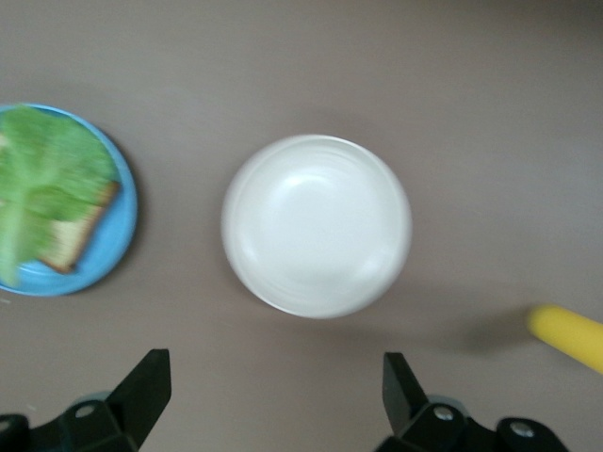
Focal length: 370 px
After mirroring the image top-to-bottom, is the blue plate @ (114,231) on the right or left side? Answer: left
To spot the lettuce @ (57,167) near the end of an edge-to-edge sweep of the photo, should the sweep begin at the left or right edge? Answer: right
